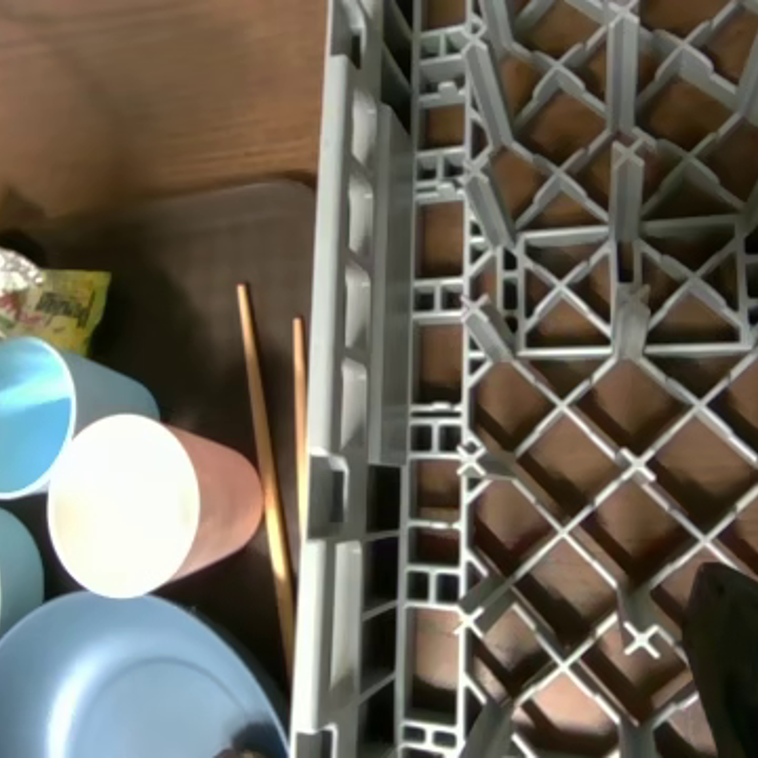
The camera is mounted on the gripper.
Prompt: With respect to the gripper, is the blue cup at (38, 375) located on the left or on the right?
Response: Confirmed: left.

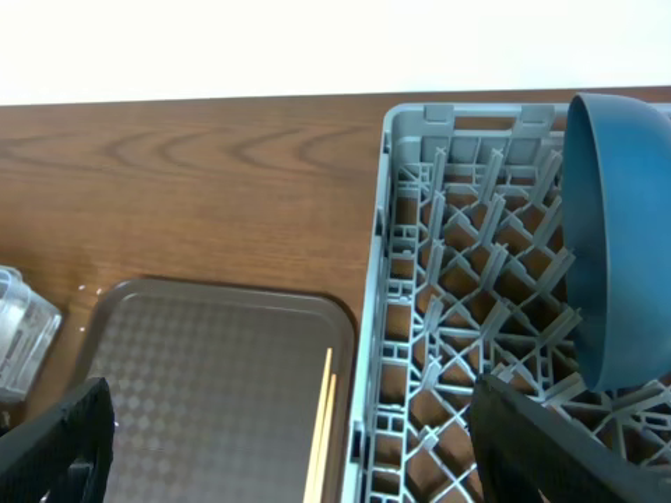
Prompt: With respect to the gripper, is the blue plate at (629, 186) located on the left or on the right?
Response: Confirmed: right.

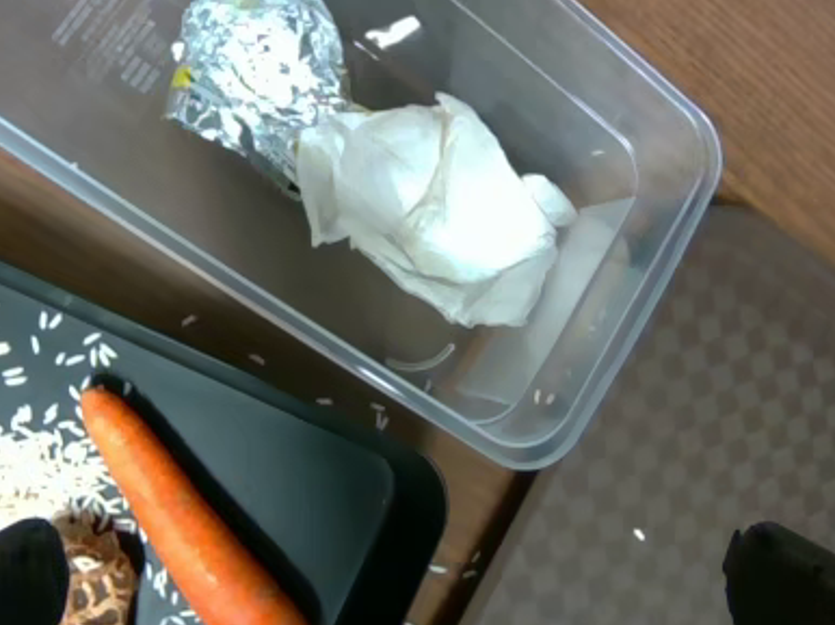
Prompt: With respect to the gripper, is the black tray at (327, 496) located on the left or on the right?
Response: Confirmed: left.

